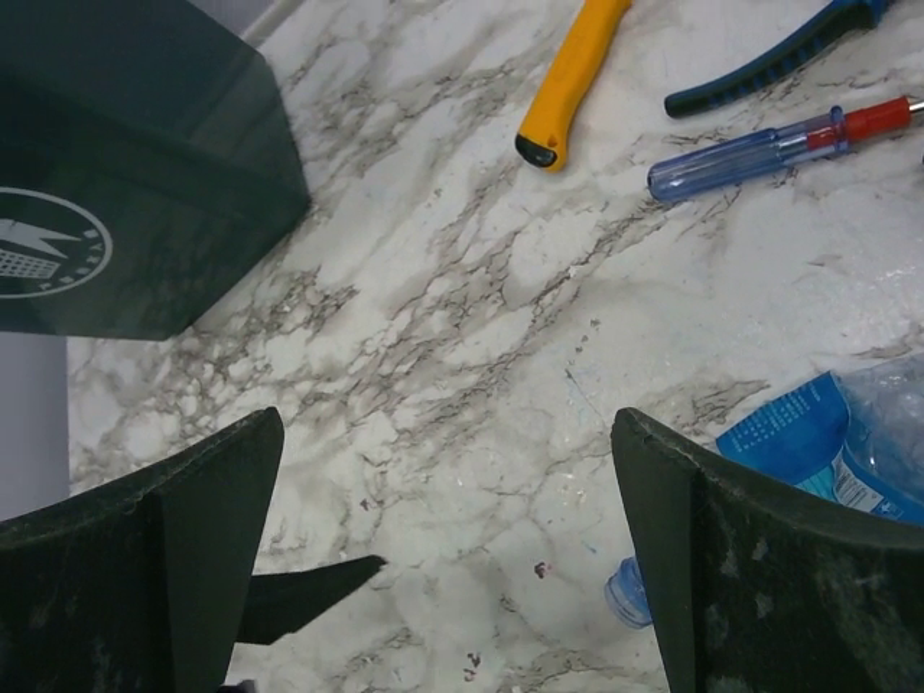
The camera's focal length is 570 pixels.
For a vector drawn from the bottle seen at (624,591) to the small screwdriver seen at (771,150) in image coordinates, does its horizontal component point right or left?
1. left 2. right
2. right
If a robot mixed up left and right and fetched what it thought was the right one of the bottle seen at (624,591) and the small screwdriver seen at (771,150) in this image, which would it bring, the small screwdriver seen at (771,150) or the bottle seen at (624,591)?
1. the small screwdriver 2. the bottle
2. the bottle
Measuring distance in pixels from the image's bottom edge, which of the bottle seen at (624,591) or the small screwdriver seen at (771,150) is farther?
1. the bottle 2. the small screwdriver
2. the small screwdriver
If a printer prints this photo starting from its bottom edge, which of the bottle seen at (624,591) or the small screwdriver seen at (771,150) gets printed first?
1. the small screwdriver 2. the bottle
2. the bottle
